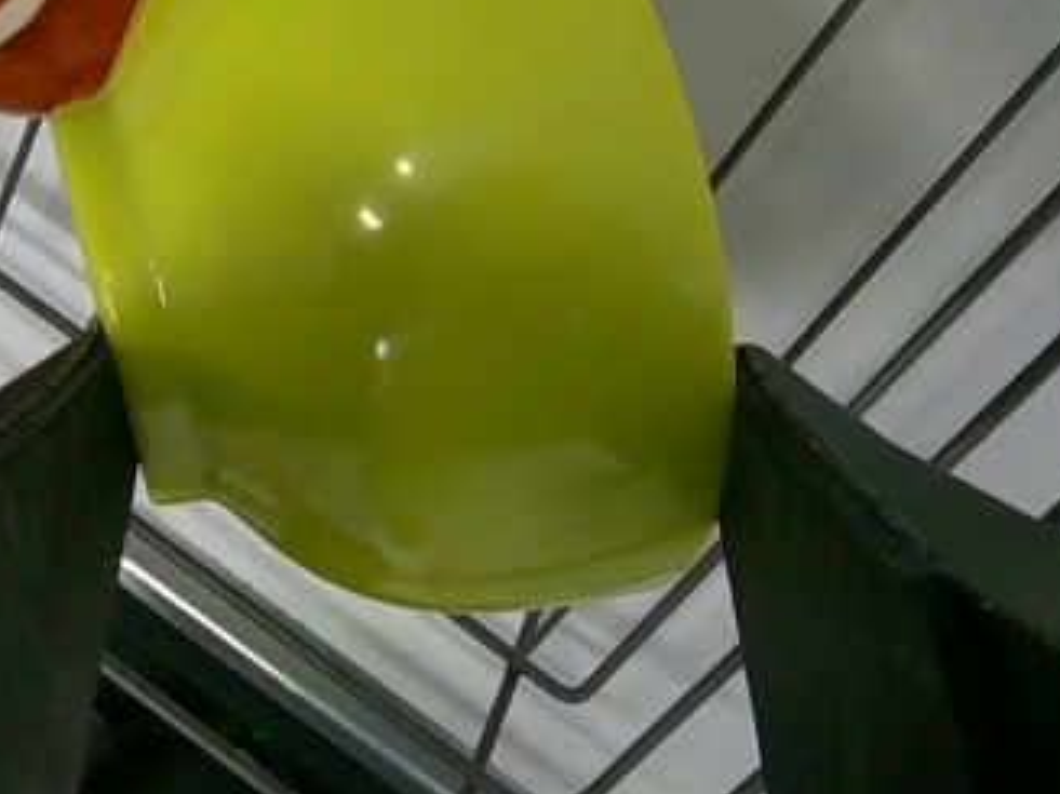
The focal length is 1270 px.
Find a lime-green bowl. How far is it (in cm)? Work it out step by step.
Location: (397, 218)
Endpoints: (102, 310), (697, 149)
Span in pixels = √((697 − 102)² + (310 − 149)²) = 616 px
True span ≈ 6.4 cm
Depth = focal length × true span / span in pixels = 1270 × 6.4 / 616 = 13.2 cm
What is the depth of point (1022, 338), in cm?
24.0
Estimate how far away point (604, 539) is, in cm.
13.4
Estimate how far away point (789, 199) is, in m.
0.244
